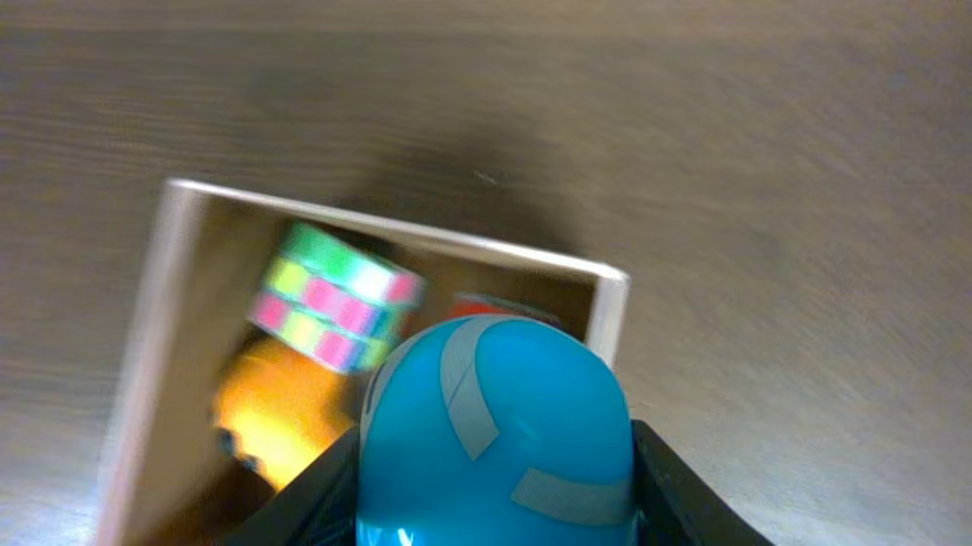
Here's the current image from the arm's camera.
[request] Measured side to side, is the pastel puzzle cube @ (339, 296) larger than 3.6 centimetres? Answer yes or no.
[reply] yes
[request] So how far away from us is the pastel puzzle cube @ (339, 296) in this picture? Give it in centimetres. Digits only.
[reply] 23.7
